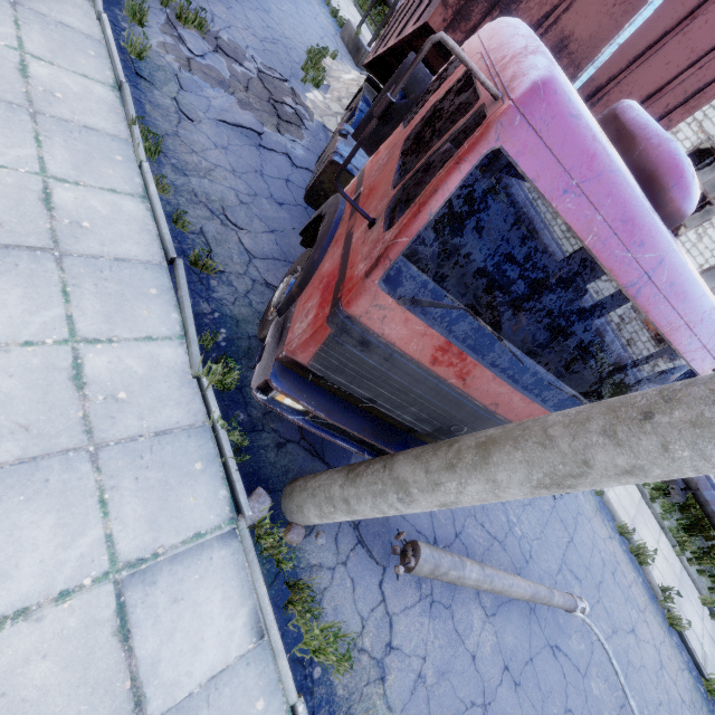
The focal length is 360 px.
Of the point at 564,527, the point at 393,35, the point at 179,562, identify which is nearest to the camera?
the point at 179,562

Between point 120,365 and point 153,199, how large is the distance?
2.25m

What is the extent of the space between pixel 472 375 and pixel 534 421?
0.55 m

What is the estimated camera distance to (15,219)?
3402 mm

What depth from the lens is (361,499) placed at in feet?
9.57

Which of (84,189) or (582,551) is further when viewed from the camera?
(582,551)

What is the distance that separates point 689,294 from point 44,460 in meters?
4.85

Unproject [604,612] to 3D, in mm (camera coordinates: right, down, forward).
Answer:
(4640, 4786, 6703)

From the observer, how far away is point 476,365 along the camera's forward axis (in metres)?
2.50

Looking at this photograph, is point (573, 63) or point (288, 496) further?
point (573, 63)

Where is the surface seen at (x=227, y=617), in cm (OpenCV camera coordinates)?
(-110, 220, 302)

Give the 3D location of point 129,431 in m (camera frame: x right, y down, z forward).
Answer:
(-2.05, 0.67, 3.21)

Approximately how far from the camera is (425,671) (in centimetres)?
393

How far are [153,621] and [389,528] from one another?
2.63 m

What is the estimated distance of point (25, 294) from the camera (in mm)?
3193

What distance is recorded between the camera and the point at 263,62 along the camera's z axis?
326 inches

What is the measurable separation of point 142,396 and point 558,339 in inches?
157

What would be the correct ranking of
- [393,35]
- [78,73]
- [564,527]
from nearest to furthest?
[78,73] → [393,35] → [564,527]

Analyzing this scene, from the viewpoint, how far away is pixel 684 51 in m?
3.92

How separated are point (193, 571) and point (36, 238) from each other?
343 cm

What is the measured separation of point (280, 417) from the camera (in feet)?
14.0

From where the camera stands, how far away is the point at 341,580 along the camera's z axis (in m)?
3.81

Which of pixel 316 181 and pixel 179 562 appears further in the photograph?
pixel 316 181
